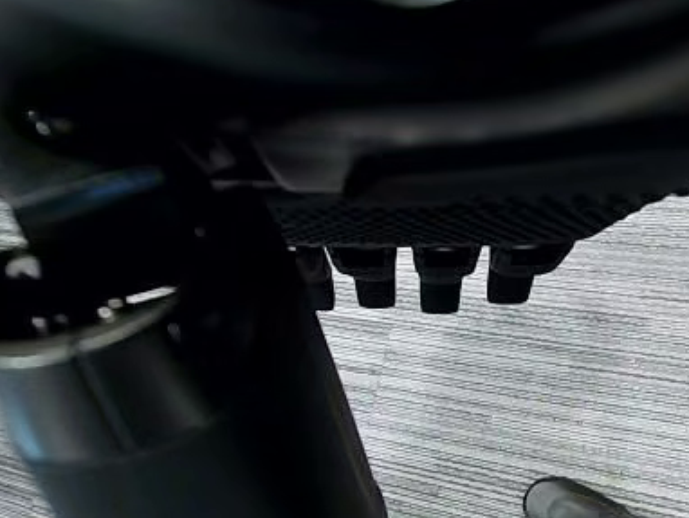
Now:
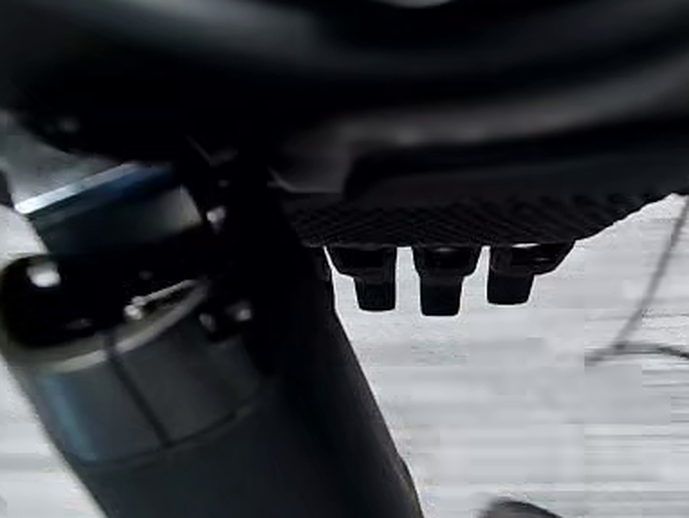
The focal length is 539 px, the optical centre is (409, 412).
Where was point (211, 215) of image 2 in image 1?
on the gripper
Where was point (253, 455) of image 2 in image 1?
on the gripper
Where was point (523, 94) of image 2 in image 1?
on the gripper
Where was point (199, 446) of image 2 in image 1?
on the gripper
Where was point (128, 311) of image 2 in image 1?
on the gripper
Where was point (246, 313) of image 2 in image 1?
on the gripper
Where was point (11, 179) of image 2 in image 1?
on the gripper
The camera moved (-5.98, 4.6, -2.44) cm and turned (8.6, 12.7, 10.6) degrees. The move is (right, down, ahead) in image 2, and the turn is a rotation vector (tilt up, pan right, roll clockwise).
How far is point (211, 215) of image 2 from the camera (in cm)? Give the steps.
Match in image 1: it moves with the camera, so can't triangulate
Depth by eye ≈ 5.8 cm
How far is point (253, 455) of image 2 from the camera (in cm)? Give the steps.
Match in image 1: it moves with the camera, so can't triangulate
Depth by eye ≈ 6.5 cm
